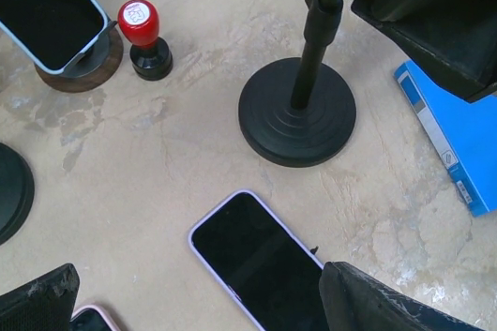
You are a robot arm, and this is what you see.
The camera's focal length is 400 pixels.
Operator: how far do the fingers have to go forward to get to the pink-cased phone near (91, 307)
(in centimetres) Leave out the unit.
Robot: 8.4
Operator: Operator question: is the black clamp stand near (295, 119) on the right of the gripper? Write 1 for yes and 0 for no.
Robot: 1
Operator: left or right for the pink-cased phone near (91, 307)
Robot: left
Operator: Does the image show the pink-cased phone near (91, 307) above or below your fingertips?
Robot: below
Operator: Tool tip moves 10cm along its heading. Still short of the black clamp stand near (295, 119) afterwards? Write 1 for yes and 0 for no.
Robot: 1
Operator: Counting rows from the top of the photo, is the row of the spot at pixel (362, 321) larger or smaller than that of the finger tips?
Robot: larger
